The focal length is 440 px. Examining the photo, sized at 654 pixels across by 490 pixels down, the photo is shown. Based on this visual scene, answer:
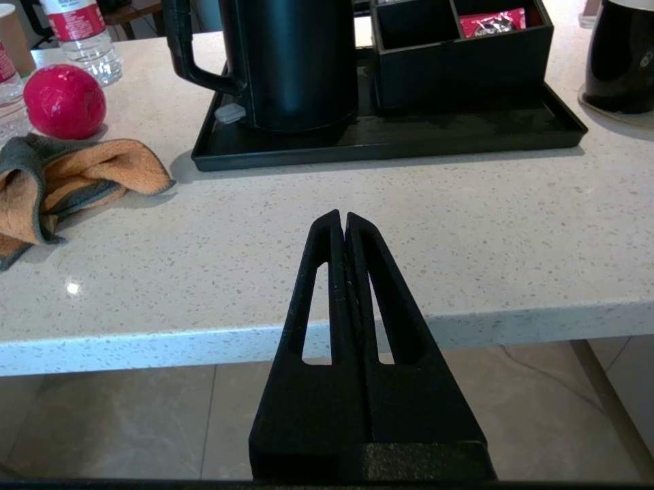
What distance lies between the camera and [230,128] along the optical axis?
47.5 cm

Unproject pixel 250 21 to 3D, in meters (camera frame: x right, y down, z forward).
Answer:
(-0.068, -0.199, 0.393)

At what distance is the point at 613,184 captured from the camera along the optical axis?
37.7cm

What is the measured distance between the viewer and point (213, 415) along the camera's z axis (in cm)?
122.5

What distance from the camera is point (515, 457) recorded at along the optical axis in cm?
108.6

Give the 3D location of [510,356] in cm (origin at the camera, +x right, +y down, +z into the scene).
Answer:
(51.5, 31.6, 127.1)

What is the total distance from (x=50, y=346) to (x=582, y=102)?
1.763ft

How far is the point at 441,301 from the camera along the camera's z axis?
29.7 centimetres

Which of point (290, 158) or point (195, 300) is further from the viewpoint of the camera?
point (290, 158)

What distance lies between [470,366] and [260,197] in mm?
1051

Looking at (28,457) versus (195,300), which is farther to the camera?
(28,457)

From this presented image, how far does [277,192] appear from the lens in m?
0.40

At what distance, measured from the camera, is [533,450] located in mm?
1097

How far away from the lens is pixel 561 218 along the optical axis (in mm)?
350

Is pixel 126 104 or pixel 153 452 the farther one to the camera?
pixel 153 452

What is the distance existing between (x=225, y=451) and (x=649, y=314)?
110.3 centimetres

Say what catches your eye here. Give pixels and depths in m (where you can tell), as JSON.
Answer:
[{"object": "cloth", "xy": [49, 187]}, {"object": "tray", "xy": [386, 137], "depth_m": 0.447}, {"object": "cup", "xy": [652, 57], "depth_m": 0.403}]

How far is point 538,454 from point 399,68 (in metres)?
1.03
